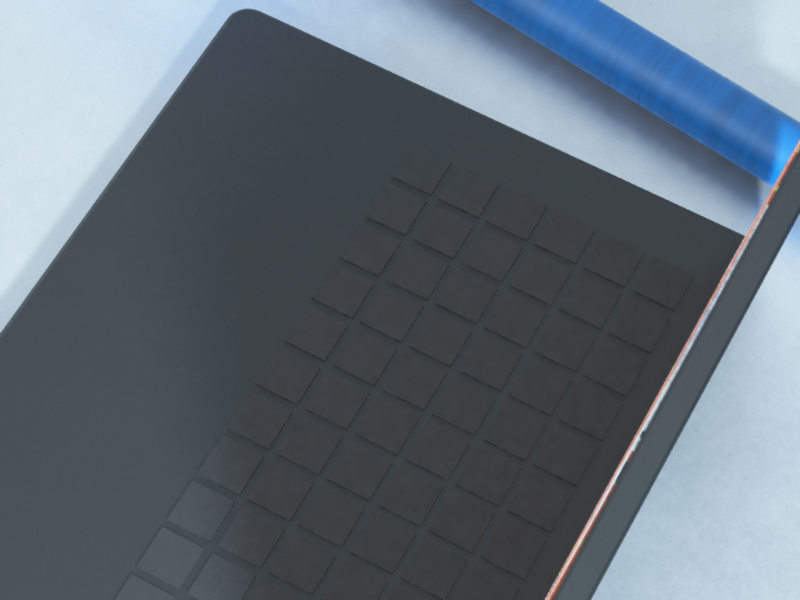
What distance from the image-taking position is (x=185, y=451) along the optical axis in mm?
781

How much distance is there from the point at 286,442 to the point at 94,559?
7.4 centimetres

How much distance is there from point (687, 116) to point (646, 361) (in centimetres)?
9.8

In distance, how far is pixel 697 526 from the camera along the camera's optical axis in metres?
0.786

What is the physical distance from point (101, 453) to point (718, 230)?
0.751 feet

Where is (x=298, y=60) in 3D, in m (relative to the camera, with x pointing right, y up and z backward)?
(-0.037, 0.087, -0.860)

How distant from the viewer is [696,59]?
33.73 inches

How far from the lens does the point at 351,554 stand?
2.509 ft

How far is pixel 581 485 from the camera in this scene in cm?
77.9

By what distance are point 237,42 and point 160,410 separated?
0.500ft

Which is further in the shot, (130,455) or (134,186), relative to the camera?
(134,186)

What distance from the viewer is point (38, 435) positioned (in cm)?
78.2

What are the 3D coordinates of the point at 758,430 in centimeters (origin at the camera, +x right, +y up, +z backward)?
(12.2, -4.4, -80.5)

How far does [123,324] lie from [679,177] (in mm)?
208

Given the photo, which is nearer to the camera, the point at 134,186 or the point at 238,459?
the point at 238,459

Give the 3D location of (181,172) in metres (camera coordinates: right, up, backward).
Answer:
(-0.077, 0.045, -0.835)

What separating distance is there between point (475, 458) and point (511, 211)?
0.097 metres

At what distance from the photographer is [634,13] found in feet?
2.920

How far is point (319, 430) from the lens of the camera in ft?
2.576

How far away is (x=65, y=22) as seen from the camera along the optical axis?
88.0cm
